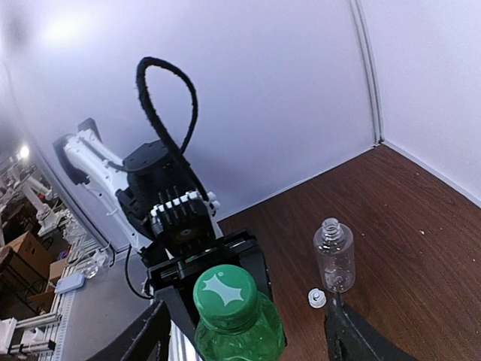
### What horizontal direction, left or right, takes the green bottle to the white cap at 316,296 in this picture?
Right.

### If the green cap at 224,289 moves right, does it get farther from the gripper?
No.

### When the green bottle is the comparison point, does the white cap at 316,296 sit farther from the camera or closer to it?
Farther.

### compared to the white cap at 316,296, is the green cap at 224,289 closer to or farther from the camera?
Closer.

### In the camera frame, which vertical direction should the end effector take to move toward the green bottle: up or down?
Down.

